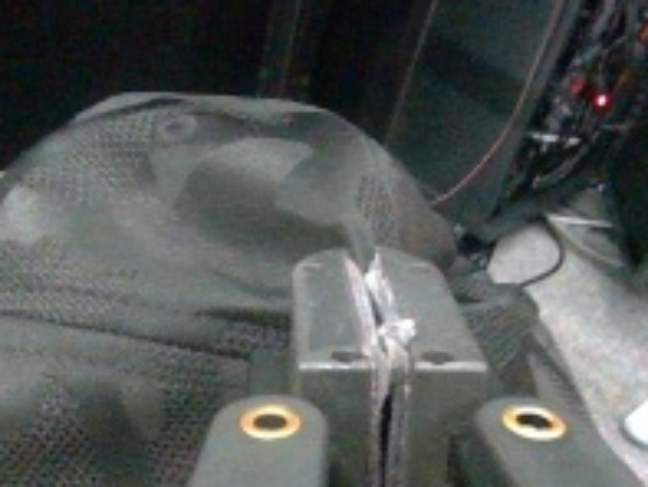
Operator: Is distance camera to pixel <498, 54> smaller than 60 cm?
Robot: nope
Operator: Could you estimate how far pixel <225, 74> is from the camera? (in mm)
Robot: 1485 mm
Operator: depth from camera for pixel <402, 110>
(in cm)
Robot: 169.6 cm
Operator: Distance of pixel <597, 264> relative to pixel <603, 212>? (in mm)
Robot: 275 mm
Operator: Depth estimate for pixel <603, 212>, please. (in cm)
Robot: 212.2 cm
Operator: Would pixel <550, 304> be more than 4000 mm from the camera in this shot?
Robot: nope
